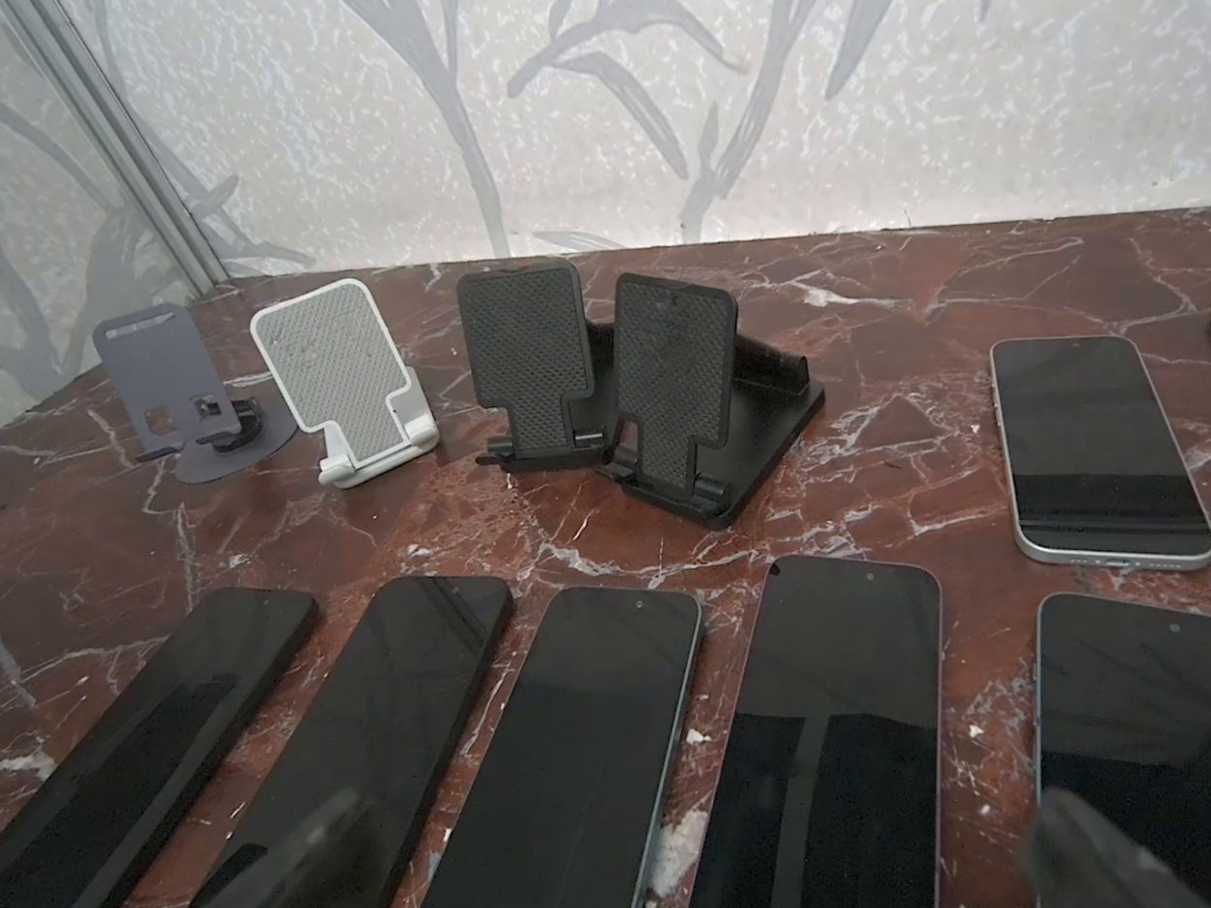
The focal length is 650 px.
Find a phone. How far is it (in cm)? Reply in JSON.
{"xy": [1108, 503], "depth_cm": 27.8}
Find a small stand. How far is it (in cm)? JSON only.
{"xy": [150, 345], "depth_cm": 40.0}
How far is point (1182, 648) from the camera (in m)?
0.224
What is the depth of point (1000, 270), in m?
0.449
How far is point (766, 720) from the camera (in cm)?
23.6
